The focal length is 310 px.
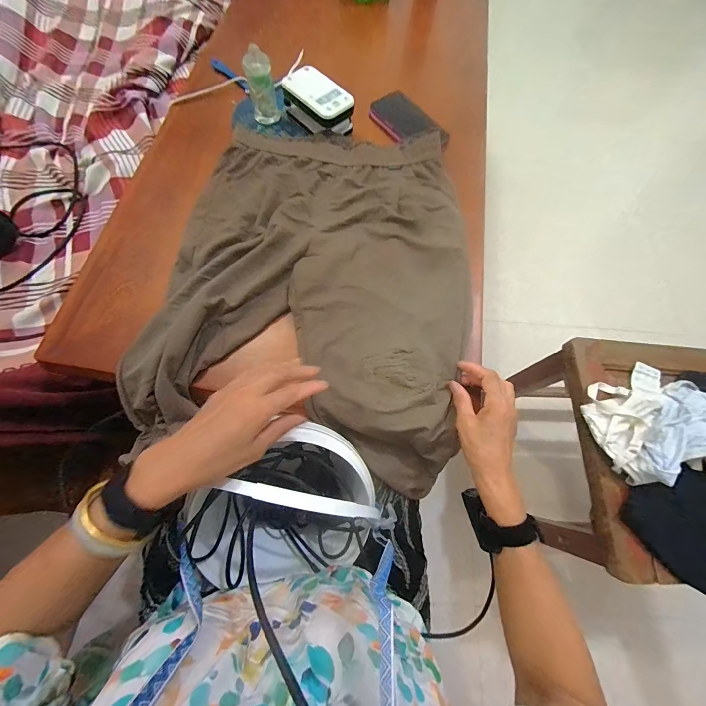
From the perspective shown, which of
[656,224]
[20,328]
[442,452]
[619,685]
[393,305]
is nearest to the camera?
[442,452]

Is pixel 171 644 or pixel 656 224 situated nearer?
pixel 171 644

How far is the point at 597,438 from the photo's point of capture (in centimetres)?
47.2

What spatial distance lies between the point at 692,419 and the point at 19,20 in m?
1.589

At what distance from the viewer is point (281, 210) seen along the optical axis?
0.498m

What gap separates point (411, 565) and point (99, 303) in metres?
0.592

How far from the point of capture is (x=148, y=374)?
39.5 centimetres

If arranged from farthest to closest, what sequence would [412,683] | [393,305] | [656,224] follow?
[656,224]
[393,305]
[412,683]

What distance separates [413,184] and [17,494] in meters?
0.763

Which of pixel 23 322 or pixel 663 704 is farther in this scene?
pixel 663 704

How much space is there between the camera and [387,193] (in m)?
0.522

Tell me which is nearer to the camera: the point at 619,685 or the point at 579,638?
the point at 579,638

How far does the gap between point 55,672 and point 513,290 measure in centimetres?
125.1

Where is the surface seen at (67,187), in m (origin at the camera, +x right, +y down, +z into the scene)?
(-0.598, -0.347, 0.650)

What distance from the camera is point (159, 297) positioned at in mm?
473

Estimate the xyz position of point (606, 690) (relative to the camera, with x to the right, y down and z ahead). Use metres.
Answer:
(0.594, 0.790, 0.727)

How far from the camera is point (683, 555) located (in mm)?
426

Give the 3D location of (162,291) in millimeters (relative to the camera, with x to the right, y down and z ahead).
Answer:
(-295, -95, 481)

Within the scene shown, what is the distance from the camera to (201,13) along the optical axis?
30.18 inches

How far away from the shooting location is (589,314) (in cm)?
107.1

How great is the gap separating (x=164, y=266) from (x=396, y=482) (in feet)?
1.592

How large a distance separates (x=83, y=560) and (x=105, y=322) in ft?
1.038

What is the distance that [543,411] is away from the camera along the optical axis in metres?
0.924
